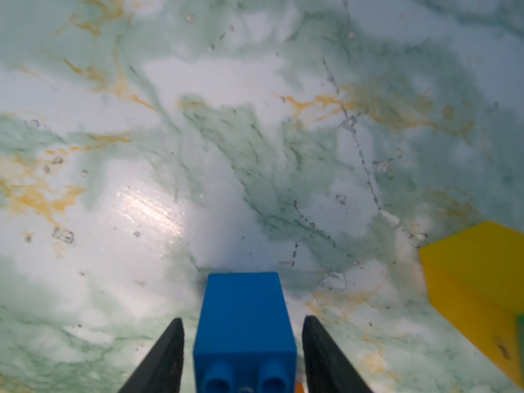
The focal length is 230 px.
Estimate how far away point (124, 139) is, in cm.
8.9
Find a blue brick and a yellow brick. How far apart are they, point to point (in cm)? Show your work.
Blue brick: pixel (243, 352), depth ≈ 6.9 cm
Yellow brick: pixel (488, 269), depth ≈ 8.4 cm
Offset in the image plane ≈ 9.1 cm
Depth offset = 8.4 − 6.9 = 1.5 cm
Straight-line distance = √(offset in the image plane² + depth offset²) = √(9.1² + 1.5²) = 9.2 cm
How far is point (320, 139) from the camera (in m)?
0.09
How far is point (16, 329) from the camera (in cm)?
11.1
